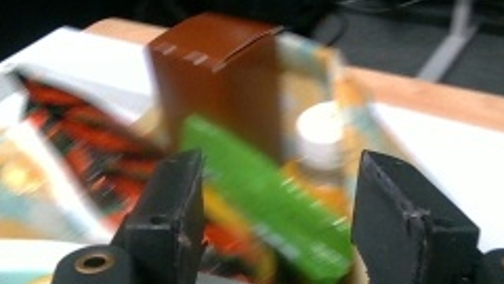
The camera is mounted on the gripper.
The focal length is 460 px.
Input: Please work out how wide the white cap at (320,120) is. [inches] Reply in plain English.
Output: To grasp the white cap at (320,120), the gripper must open about 0.8 in.
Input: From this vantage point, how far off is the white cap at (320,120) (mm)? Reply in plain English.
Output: The depth of the white cap at (320,120) is 212 mm.
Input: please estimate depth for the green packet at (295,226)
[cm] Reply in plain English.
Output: From the lens, the green packet at (295,226) is about 20.0 cm away.
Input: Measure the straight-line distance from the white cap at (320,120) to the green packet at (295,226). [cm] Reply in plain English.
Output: The estimated distance from the green packet at (295,226) to the white cap at (320,120) is 5.0 cm.
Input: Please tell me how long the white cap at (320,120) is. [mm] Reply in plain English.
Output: Physically, the white cap at (320,120) is about 32 mm in length.
